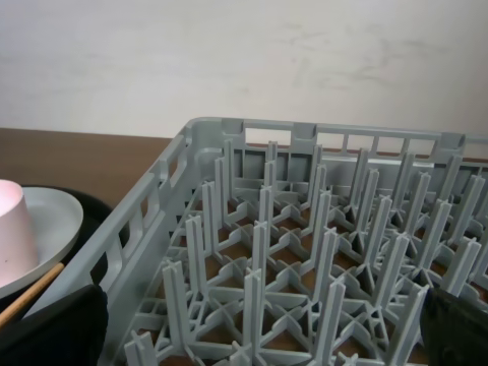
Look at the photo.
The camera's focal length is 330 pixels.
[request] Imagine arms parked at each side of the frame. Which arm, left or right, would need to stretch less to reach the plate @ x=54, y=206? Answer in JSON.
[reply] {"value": "left"}
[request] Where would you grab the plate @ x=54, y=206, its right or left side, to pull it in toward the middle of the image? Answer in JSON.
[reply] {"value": "right"}
